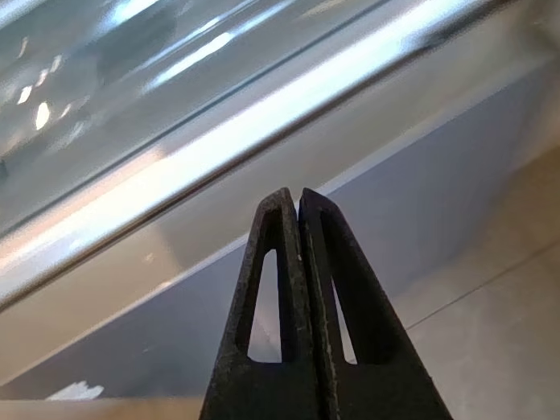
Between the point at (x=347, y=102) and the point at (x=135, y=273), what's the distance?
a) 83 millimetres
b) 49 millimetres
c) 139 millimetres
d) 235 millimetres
d

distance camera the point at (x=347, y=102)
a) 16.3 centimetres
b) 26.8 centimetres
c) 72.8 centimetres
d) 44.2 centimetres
d

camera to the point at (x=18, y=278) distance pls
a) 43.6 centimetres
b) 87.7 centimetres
a

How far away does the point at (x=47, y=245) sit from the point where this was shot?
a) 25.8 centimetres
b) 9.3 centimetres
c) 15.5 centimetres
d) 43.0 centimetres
d

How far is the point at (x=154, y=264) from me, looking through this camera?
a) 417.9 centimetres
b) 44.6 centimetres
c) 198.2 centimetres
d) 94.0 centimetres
b

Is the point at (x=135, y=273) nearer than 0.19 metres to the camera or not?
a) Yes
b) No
b

